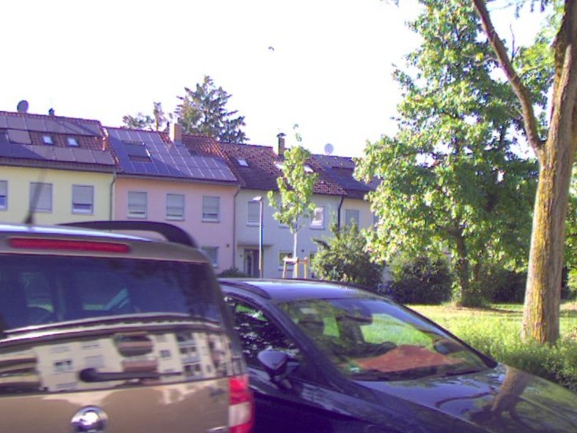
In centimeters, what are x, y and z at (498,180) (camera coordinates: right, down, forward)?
(784, -126, 2975)

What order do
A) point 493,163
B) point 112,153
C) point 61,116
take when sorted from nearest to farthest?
point 493,163, point 112,153, point 61,116

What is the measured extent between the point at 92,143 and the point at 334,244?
15123 millimetres

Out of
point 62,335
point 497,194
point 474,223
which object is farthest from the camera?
point 497,194

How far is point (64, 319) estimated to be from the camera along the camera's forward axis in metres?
2.32

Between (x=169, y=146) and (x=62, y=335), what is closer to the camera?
(x=62, y=335)

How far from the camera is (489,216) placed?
91.9 ft

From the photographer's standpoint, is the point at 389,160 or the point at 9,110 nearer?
the point at 389,160

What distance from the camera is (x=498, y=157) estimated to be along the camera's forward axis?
29363 mm

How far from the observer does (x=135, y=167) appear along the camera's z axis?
1660 inches

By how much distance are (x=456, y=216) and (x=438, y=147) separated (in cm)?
284

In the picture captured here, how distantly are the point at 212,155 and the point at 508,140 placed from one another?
20.1 meters

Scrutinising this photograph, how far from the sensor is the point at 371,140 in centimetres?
2950

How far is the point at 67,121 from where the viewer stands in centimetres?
4317

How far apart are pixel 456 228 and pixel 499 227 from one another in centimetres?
389

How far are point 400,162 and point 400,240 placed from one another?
352 cm

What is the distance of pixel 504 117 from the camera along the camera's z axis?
1198 inches

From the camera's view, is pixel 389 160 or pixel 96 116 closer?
pixel 389 160

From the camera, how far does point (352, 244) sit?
36186 millimetres

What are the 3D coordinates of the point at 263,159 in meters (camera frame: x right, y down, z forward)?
(-1.63, -3.45, 50.01)

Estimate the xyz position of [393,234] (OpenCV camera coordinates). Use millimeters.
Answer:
(4211, 712, 31781)

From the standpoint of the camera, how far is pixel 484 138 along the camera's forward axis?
27865mm

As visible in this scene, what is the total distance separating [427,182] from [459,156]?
278cm
